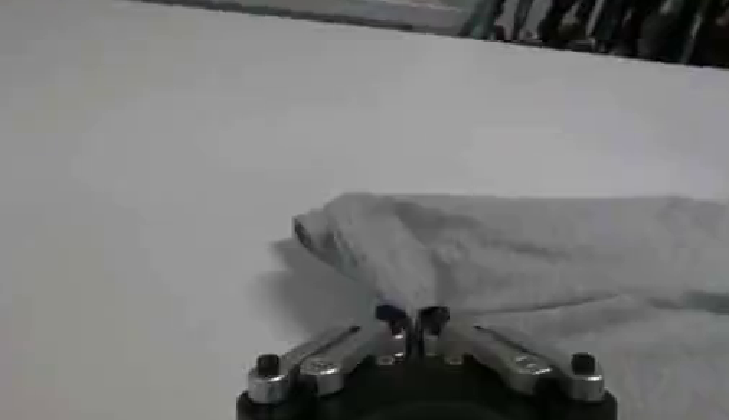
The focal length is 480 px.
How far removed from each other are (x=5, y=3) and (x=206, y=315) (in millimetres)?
440

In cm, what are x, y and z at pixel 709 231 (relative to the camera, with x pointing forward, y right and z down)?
(31.4, 23.5, 1.5)

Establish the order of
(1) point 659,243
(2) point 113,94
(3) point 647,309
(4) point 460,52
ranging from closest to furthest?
(3) point 647,309
(1) point 659,243
(2) point 113,94
(4) point 460,52

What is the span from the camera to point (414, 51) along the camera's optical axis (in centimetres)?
55.2

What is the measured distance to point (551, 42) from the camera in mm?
1119

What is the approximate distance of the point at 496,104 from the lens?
0.468 m

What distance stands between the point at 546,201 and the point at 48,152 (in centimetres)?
31.4

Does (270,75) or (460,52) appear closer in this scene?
(270,75)

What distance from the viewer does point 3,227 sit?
0.786ft

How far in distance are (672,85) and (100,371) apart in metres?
0.723

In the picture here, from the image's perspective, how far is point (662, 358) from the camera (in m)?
0.217

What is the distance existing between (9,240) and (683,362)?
1.067 feet

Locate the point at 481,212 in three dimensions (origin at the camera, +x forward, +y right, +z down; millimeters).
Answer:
(279, 69, 2)

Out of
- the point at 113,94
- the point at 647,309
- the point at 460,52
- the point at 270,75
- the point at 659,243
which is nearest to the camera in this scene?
the point at 647,309

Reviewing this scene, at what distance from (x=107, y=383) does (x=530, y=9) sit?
1.219m

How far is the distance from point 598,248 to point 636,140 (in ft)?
0.791

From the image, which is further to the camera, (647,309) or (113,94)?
(113,94)

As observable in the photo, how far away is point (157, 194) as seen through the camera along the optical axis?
0.278 meters

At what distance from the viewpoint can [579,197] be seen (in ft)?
1.146

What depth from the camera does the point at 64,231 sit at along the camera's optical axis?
0.799ft

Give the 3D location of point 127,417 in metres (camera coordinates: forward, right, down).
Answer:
(0.177, -0.086, 0.075)

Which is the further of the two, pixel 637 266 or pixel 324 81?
pixel 324 81

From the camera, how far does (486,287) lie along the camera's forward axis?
23.6 cm
